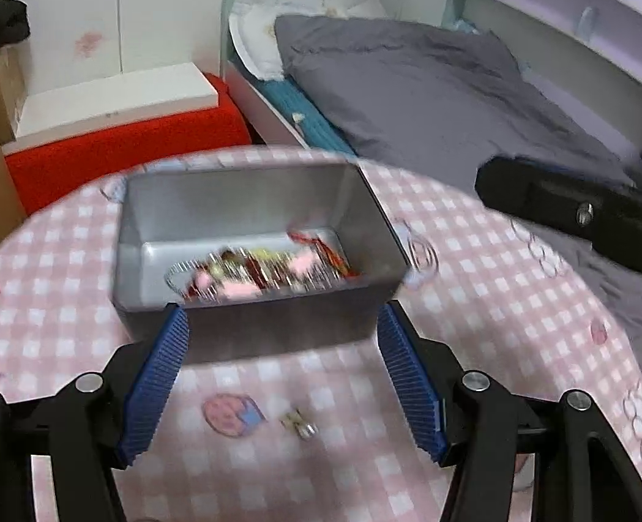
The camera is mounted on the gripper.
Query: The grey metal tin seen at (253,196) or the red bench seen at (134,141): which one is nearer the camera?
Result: the grey metal tin
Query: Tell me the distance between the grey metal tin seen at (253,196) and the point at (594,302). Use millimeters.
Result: 312 millimeters
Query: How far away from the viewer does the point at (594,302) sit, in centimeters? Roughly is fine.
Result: 28 centimeters
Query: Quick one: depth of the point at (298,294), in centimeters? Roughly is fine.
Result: 16 centimeters
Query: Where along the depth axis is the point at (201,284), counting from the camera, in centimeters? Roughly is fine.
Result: 22 centimeters
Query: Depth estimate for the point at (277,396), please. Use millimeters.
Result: 196 millimeters
